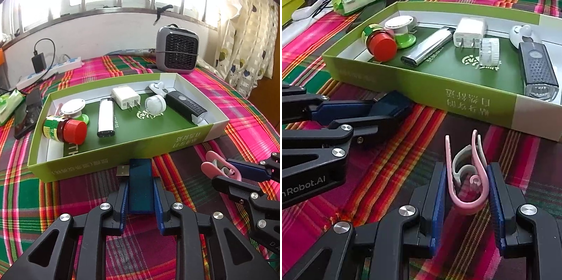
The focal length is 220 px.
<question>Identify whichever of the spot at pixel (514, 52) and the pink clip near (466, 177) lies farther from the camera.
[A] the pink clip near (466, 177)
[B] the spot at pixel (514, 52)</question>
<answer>[B]</answer>
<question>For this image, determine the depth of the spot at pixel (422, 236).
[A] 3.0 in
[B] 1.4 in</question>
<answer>[A]</answer>
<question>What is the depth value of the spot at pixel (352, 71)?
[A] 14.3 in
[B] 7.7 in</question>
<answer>[B]</answer>
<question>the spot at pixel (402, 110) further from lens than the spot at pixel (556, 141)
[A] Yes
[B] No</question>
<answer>[A]</answer>
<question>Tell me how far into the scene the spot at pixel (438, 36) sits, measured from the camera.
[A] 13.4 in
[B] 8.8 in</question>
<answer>[B]</answer>
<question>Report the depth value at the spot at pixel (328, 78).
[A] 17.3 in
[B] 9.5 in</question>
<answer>[B]</answer>
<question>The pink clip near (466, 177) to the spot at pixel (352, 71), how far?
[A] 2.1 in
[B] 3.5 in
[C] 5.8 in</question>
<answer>[C]</answer>
